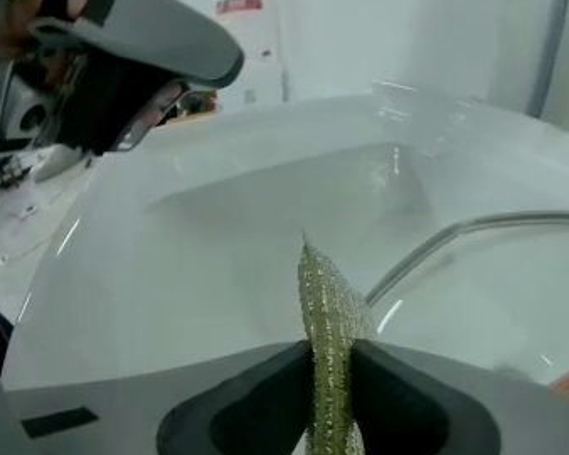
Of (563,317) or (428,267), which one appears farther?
(428,267)

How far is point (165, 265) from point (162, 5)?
21.5 cm

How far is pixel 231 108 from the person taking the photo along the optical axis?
3.610 feet

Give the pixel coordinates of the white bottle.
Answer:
[244,42]

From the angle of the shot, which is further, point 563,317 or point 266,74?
point 266,74

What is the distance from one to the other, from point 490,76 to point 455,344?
0.358 metres

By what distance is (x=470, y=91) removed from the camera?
290 millimetres

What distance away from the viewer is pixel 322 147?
0.309m

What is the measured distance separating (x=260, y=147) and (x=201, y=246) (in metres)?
0.148

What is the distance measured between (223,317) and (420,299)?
8.51 inches

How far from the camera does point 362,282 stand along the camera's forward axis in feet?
0.941

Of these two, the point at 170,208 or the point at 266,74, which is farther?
the point at 266,74

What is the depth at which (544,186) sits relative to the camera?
17.2 centimetres

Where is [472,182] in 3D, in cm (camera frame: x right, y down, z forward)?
(20.6, -4.9, 23.2)

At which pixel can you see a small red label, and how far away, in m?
[239,5], 0.881 m

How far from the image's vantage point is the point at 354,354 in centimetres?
9.4

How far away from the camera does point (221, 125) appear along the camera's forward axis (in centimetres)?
39.7

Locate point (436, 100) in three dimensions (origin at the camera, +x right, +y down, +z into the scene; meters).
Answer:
(0.241, -0.209, 0.338)

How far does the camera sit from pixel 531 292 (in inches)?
7.00
